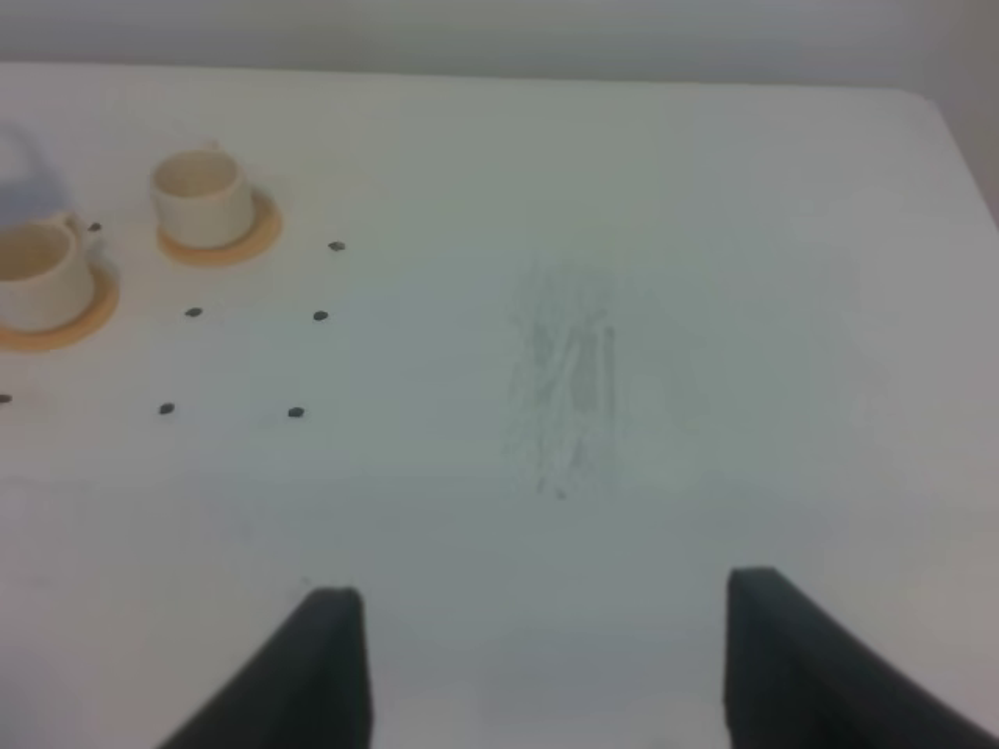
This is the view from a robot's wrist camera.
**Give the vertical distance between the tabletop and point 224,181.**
27 mm

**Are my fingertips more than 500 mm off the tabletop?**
No

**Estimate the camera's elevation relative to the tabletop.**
350 mm

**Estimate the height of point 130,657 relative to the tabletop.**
0 mm

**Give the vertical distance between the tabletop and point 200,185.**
25 mm

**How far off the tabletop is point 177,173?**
32 mm

